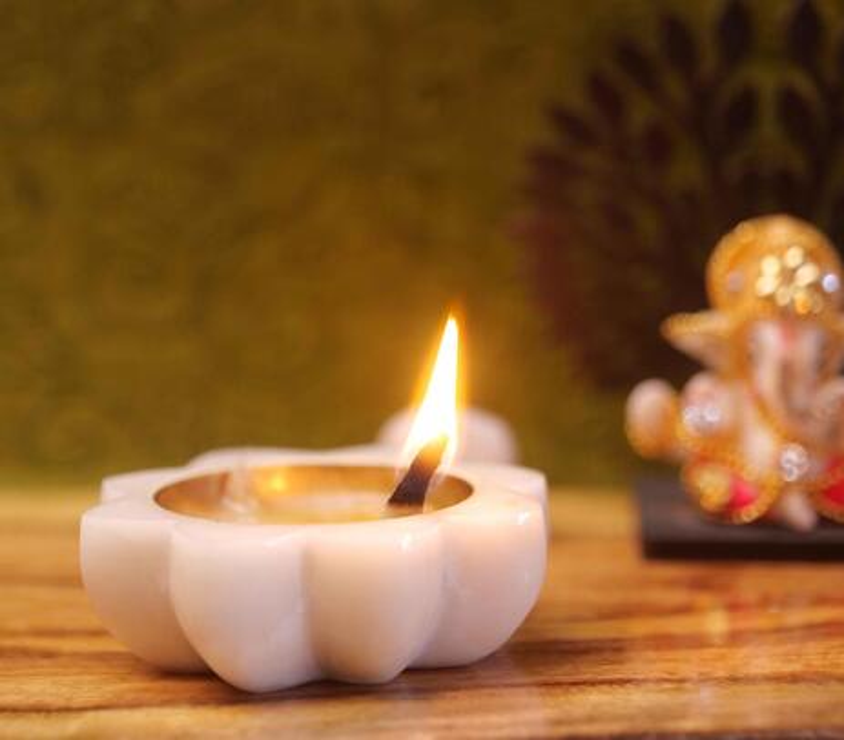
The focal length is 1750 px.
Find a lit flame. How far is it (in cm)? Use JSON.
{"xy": [438, 403], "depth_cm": 33.0}
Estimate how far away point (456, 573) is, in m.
0.31
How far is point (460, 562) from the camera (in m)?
0.31
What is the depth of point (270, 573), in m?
0.29
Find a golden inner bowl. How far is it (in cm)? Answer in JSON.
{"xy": [301, 494], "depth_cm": 35.4}
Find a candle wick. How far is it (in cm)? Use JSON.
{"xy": [420, 474], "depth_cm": 32.1}
